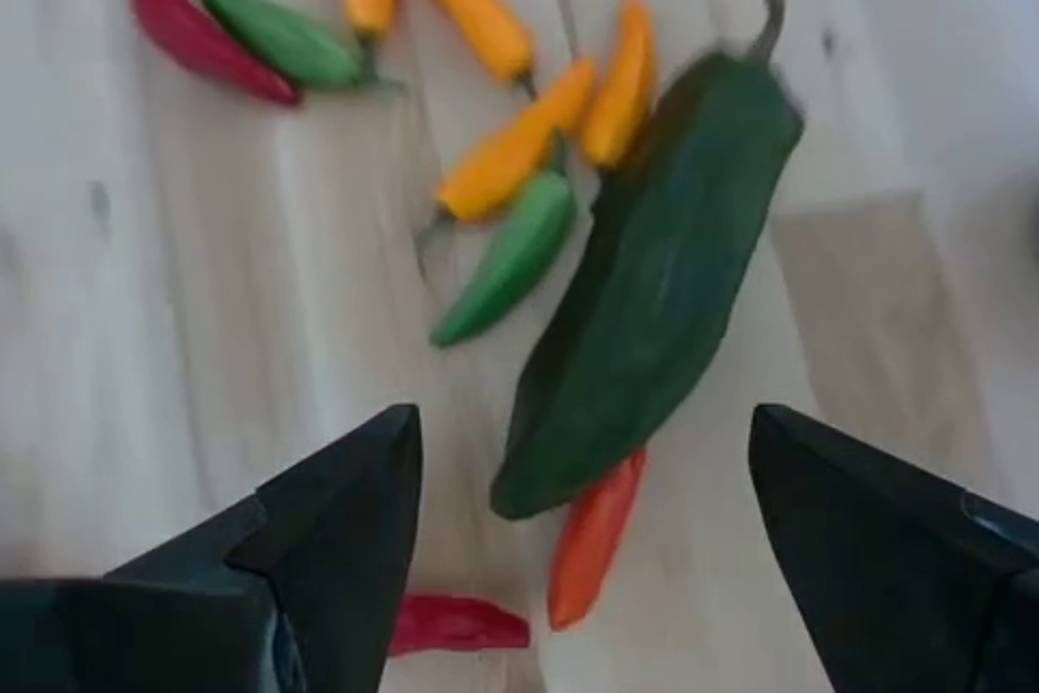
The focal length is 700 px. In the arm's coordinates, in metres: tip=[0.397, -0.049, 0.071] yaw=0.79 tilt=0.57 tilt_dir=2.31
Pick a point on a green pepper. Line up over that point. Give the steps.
Green pepper: at (657, 278)
Where the gripper would land: (561, 452)
Offset right in the image ≈ 0.022 m
Offset up in the image ≈ 0.039 m
Image right, in the arm's axes = (cos(yaw), sin(yaw)) = (cos(0.79), sin(0.79)) = (0.704, 0.710)
Image up, in the arm's axes = (-sin(yaw), cos(yaw)) = (-0.710, 0.704)
Move = offset right · image right + offset up · image up = 0.022 · (0.704, 0.710) + 0.039 · (-0.710, 0.704) = (-0.012, 0.043) m
New position = tip + move = (0.397, -0.049) + (-0.012, 0.043) = (0.385, -0.006) m
Length of the move = √((-0.012)² + 0.043²) = 0.045 m
Lined up to begin with (within 0.02 m)? 0.045 ≥ 0.02, so no
